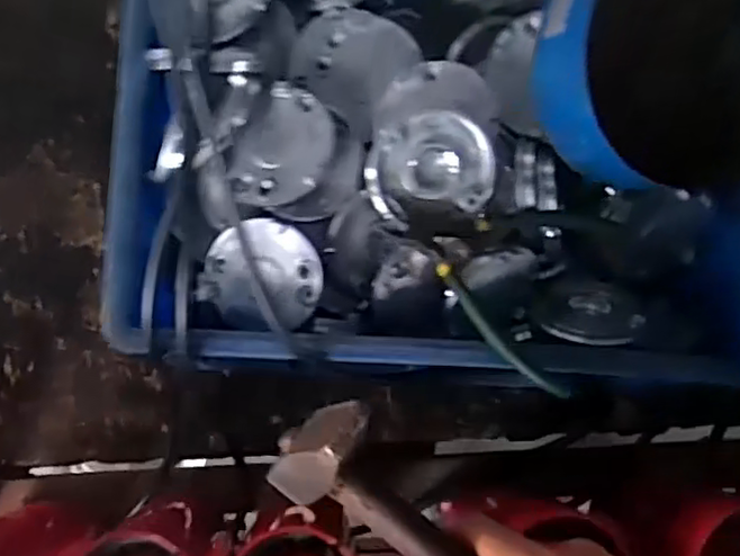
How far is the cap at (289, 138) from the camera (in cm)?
45.7
